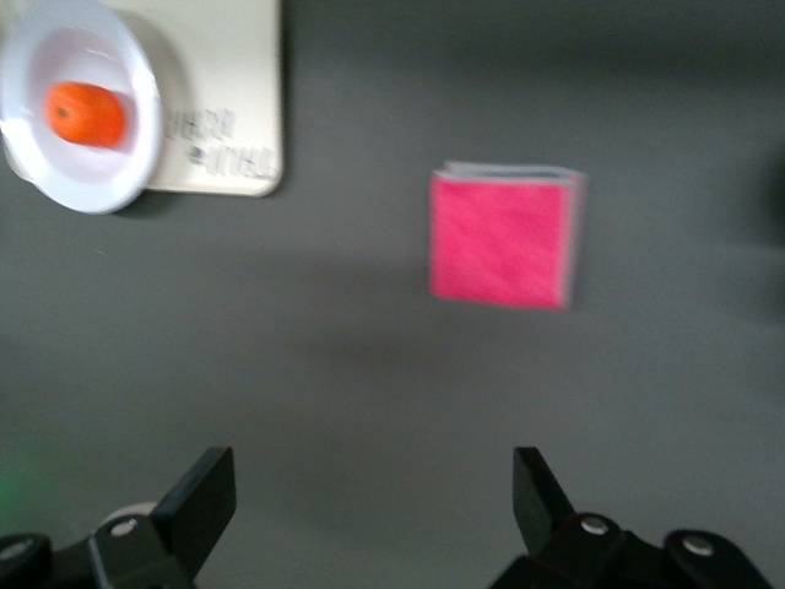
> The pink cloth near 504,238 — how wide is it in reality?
13cm
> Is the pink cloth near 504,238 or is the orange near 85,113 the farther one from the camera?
the orange
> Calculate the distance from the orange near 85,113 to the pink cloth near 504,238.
45cm
